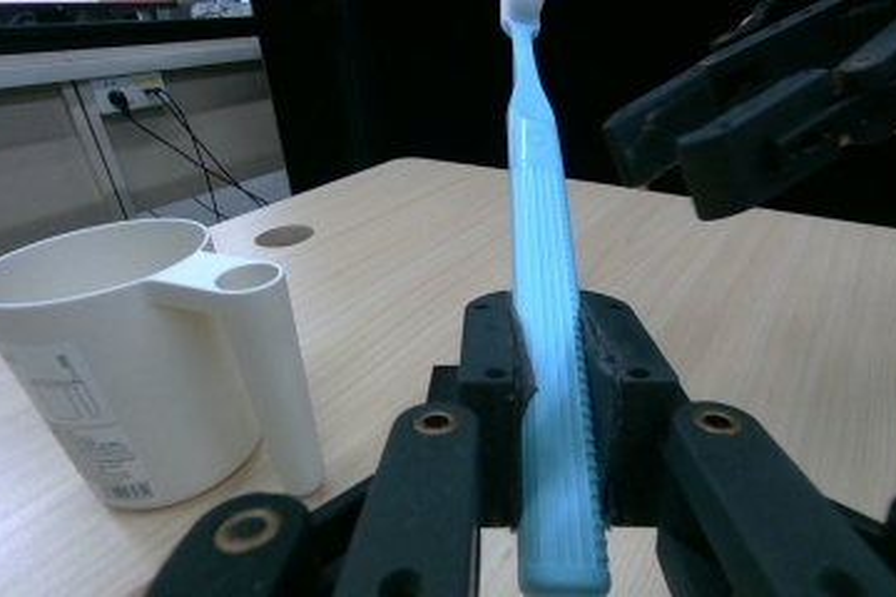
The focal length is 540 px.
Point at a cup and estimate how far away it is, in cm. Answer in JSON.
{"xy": [138, 324], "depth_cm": 17.6}
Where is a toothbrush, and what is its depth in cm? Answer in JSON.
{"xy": [561, 523], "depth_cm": 7.2}
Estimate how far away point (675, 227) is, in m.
0.45
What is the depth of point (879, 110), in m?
0.13
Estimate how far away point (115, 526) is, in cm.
20.8
